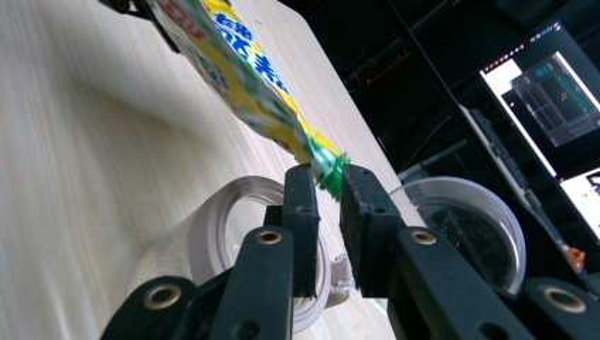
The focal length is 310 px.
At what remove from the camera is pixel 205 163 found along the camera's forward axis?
27.4 cm

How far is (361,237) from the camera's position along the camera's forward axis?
77 millimetres

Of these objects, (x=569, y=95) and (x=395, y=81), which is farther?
(x=395, y=81)

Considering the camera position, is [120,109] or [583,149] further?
[583,149]

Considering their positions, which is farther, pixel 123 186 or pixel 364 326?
pixel 364 326

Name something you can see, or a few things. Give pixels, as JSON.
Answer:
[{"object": "bag", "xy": [241, 78]}, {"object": "clear open jar", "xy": [234, 234]}]

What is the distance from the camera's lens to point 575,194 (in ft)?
4.77

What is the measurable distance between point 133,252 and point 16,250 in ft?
0.19

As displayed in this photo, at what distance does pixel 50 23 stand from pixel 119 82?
6.0 cm

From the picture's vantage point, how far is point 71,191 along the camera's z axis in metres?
0.19

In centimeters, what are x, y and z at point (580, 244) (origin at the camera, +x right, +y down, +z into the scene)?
(142.6, 37.8, 154.9)

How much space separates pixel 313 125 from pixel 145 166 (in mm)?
276

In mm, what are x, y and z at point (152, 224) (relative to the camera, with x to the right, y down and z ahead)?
(-102, 38, 212)

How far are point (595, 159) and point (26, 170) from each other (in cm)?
195.2

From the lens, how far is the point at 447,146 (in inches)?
65.50

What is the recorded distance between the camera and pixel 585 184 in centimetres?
143.1

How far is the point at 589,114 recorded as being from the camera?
1394 millimetres

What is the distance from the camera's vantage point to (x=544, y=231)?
3.381 feet
